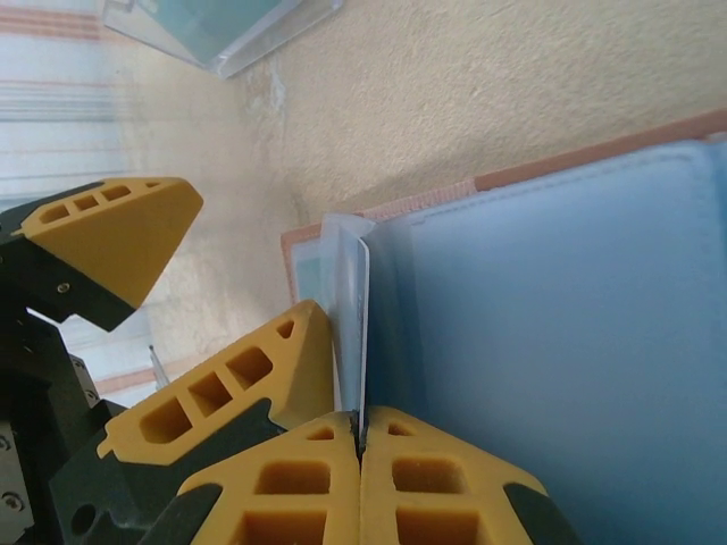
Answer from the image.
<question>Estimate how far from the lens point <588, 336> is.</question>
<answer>Roughly 73 mm</answer>
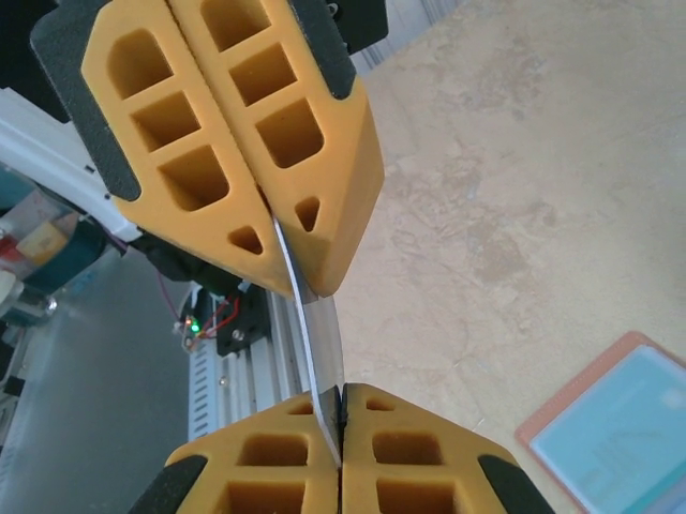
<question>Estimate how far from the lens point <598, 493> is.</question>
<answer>Roughly 235 mm</answer>
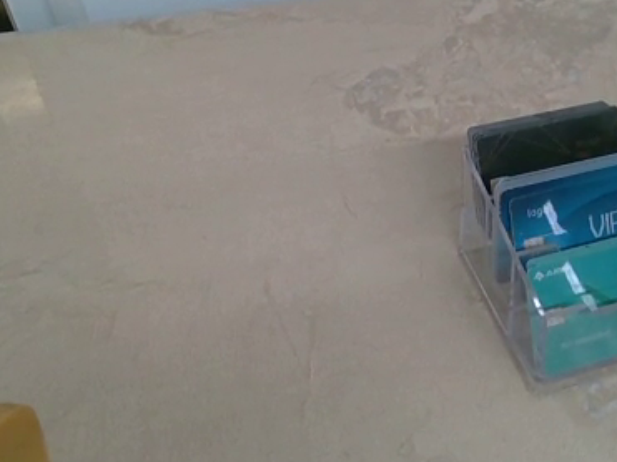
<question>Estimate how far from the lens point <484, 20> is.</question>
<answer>Roughly 528 mm</answer>
